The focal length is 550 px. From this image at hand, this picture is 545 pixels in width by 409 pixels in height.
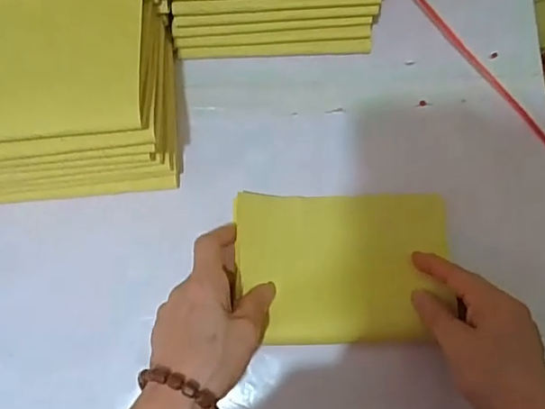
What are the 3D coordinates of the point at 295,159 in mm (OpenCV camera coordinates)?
(19, -36, 442)

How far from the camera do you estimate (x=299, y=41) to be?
0.45 meters

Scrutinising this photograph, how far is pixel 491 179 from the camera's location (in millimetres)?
431

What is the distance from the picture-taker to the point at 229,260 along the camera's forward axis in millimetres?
399

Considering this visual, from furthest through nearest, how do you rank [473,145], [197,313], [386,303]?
1. [473,145]
2. [386,303]
3. [197,313]

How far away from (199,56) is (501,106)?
0.823 ft

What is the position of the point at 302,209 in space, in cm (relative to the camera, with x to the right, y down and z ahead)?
(2.3, 0.4, 42.2)

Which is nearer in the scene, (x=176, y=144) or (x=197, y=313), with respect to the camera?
(x=197, y=313)

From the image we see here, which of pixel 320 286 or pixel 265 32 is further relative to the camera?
pixel 265 32

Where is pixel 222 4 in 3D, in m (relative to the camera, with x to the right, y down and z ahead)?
(-0.039, -0.157, 0.430)

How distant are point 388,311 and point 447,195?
10.7cm

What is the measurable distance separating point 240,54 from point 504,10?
0.751 ft

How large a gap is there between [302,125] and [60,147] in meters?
0.19

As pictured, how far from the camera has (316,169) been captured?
0.44m

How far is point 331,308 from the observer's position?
0.40 m

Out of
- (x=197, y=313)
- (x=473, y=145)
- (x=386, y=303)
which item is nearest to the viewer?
(x=197, y=313)

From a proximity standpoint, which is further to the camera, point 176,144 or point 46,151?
point 176,144

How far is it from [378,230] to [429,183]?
2.29 inches

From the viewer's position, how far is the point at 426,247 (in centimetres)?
41.0

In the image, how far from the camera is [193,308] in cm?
34.1

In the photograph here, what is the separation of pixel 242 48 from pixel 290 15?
0.05 metres

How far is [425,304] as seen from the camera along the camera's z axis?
0.38 metres

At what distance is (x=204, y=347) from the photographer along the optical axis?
327 mm
